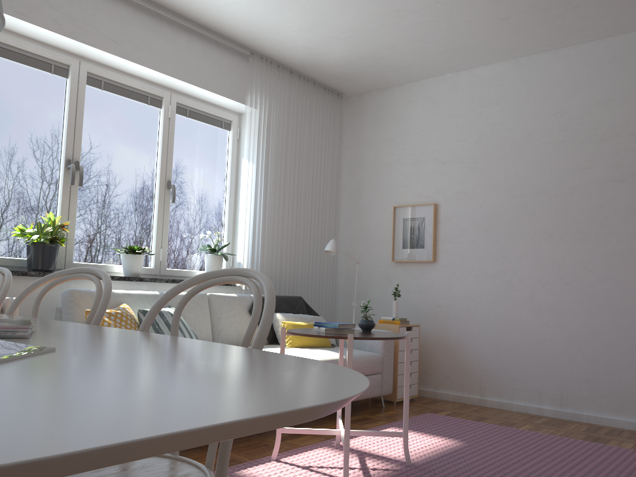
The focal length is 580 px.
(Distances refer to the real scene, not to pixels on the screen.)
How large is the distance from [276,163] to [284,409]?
4.72 metres

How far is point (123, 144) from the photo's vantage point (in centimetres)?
434

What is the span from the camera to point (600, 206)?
4356mm

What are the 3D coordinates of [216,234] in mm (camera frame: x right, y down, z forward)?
(-831, -32, 4776)

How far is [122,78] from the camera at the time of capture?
14.1ft

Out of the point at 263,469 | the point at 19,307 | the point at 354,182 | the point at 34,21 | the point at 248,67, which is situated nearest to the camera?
the point at 263,469

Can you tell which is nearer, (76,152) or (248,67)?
(76,152)

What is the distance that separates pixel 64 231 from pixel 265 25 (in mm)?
2136

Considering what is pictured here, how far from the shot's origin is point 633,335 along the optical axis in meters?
4.12

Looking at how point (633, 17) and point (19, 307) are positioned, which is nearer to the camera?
point (19, 307)

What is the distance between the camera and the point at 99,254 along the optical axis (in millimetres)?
4160

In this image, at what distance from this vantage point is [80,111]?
404 centimetres

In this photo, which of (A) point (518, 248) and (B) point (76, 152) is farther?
(A) point (518, 248)

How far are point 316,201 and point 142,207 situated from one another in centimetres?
174

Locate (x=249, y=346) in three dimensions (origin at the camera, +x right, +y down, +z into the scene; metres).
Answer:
(-0.51, 0.80, 4.28)

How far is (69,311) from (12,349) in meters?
2.84

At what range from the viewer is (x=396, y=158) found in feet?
18.2

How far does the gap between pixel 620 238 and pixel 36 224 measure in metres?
4.01

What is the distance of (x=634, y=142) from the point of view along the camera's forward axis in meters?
4.25

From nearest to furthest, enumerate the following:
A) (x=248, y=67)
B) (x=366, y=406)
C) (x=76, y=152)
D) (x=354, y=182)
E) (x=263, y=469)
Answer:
(x=263, y=469) < (x=76, y=152) < (x=366, y=406) < (x=248, y=67) < (x=354, y=182)

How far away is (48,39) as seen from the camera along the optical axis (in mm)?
3808

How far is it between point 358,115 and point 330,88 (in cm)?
39

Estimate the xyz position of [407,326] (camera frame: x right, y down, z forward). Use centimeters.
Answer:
(77, 76, 500)
